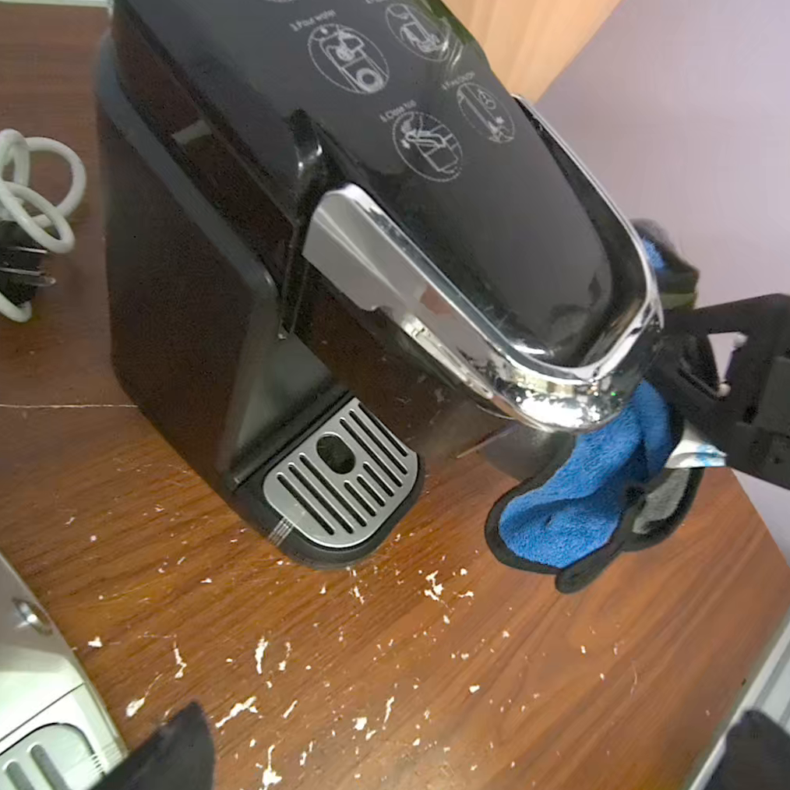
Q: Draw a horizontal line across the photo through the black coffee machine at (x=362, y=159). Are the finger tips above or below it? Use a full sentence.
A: In the photo, the finger tips are below the black coffee machine at (x=362, y=159).
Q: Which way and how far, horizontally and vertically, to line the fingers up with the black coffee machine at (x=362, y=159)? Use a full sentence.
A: Lining up the fingers on the black coffee machine at (x=362, y=159) means moving them 2.7 cm to the left and 8.1 cm up.
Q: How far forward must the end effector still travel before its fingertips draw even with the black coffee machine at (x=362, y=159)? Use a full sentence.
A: For the fingertips to be even with the black coffee machine at (x=362, y=159), the arm must advance 9.6 cm.
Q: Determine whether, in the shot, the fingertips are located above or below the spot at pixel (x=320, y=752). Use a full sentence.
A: The fingertips appear above the spot at pixel (x=320, y=752) in the shot.
